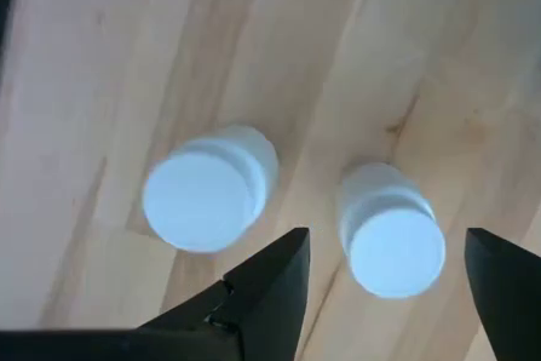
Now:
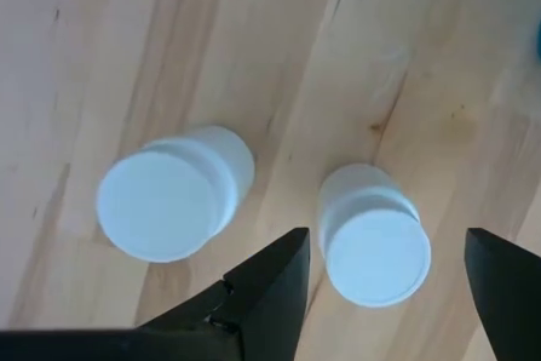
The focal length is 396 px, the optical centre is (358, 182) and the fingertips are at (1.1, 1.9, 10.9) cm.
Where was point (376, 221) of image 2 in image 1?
[395, 219]
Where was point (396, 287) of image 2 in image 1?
[414, 280]
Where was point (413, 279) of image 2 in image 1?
[430, 273]
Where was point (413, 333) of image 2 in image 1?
[424, 324]
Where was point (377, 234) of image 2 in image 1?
[395, 230]
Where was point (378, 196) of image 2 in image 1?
[395, 195]
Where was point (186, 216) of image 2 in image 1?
[223, 210]
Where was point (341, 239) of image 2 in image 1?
[363, 235]
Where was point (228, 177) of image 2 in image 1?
[258, 175]
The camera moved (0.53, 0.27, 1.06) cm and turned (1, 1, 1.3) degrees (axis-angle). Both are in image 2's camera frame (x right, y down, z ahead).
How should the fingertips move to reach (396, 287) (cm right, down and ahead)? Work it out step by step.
In image 1: (414, 280)
Lens distortion: small
Without the rotation = (414, 280) rotated by (-1, -1, -1.3) degrees = (409, 286)
Shift in x = 409 - 396 = 13 px
Pixels from centre = 409 - 358 = 51 px
Depth = (focal length * move right - pixels from centre * move ahead) / shift = (396 * 0.53 - 51 * 1.06) / 13 = (209.88 - 54.06) / 13 = 155.82 / 13 = 12.0 cm
Right of the camera = (x - centre x) * depth / focal length = (396 - 358) * 12.0 / 396 = 1.2 cm
Down from the camera = (y - centre y) * depth / focal length = (287 - 182) * 12.0 / 396 = 3.2 cm
From the fingertips = (right, down, depth) - fingertips = (1.2, 3.2, 12.0) - (1.1, 1.9, 10.9) = (0.1, 1.3, 1.1) cm
Between the fingers? maybe
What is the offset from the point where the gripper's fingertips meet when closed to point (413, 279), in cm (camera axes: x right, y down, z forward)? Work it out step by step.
In image 1: (430, 273)
Lens distortion: small, but the point shifts too little to triangulate reliably
Depth ~ 12.8 cm
Right of the camera = (x - centre x) * depth / focal length = (413 - 358) * 12.8 / 396 = 1.8 cm
Down from the camera = (y - centre y) * depth / focal length = (279 - 182) * 12.8 / 396 = 3.1 cm
From the fingertips = (right, down, depth) - fingertips = (1.8, 3.1, 12.8) - (1.1, 1.9, 10.9) = (0.7, 1.2, 1.9) cm
Between the fingers? no
